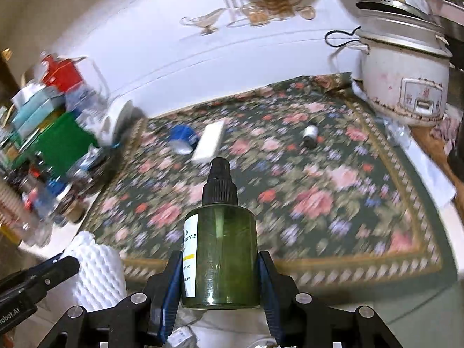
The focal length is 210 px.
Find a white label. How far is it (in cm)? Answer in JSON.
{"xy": [190, 228], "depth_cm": 10.6}
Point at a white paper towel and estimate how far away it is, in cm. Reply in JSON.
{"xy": [97, 288], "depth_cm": 15.4}
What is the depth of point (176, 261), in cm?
10.2
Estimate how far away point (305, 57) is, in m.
0.465
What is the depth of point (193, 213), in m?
0.108
